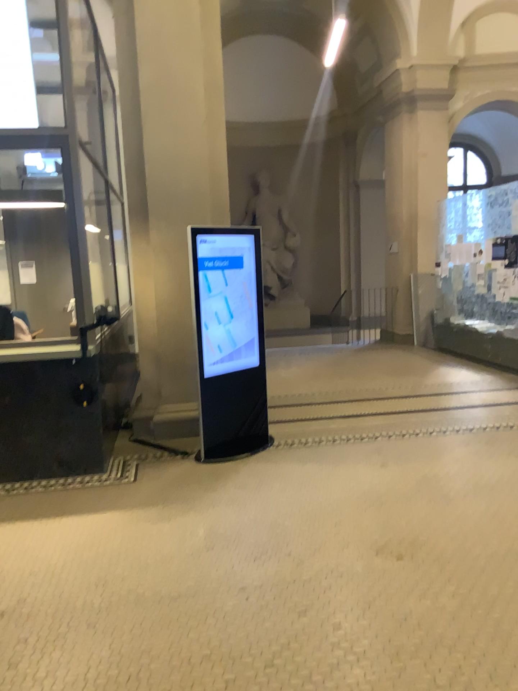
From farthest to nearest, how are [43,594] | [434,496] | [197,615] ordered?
[434,496], [43,594], [197,615]

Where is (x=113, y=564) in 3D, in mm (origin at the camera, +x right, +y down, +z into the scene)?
(-751, 1175, 2969)

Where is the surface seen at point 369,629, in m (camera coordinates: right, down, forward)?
(0.46, 1.21, 2.37)

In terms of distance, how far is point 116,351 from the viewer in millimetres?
4324

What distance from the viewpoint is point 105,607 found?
2.59m

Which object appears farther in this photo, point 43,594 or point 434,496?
point 434,496

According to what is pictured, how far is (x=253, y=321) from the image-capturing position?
4.89m

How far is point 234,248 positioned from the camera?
15.3 feet

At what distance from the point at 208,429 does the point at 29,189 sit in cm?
236

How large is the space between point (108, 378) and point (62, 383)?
0.33 metres

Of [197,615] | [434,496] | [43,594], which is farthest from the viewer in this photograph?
[434,496]

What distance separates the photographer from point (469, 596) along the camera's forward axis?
256cm

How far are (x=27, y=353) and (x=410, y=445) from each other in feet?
9.95

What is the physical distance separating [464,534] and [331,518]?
74 cm

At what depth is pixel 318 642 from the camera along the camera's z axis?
7.56ft

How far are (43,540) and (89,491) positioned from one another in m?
0.69

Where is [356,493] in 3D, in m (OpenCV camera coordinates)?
(0.64, 1.01, 3.71)

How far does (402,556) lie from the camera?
9.63 ft

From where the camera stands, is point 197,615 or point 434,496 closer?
point 197,615

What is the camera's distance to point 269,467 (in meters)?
4.28

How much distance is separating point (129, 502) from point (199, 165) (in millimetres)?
2882

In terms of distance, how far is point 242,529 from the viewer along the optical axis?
3.29 metres
